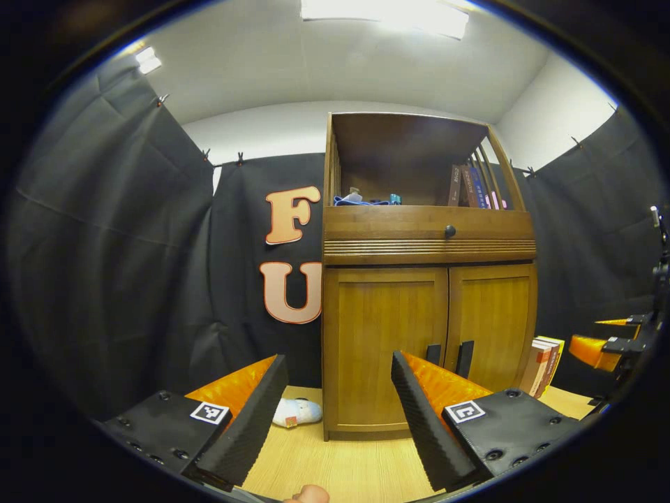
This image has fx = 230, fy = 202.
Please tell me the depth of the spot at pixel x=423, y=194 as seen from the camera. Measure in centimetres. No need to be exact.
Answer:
It's roughly 91 centimetres from the lens.
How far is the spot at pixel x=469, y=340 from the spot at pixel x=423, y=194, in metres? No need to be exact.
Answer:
Estimated: 0.73 metres.
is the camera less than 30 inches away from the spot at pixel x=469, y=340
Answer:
Yep
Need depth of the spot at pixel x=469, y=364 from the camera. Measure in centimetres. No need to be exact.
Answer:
It's about 38 centimetres away.
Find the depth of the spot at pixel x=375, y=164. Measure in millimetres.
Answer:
The camera is 910 millimetres from the spot at pixel x=375, y=164.
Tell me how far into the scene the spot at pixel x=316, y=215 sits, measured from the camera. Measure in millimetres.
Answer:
Somewhere near 1032 millimetres.
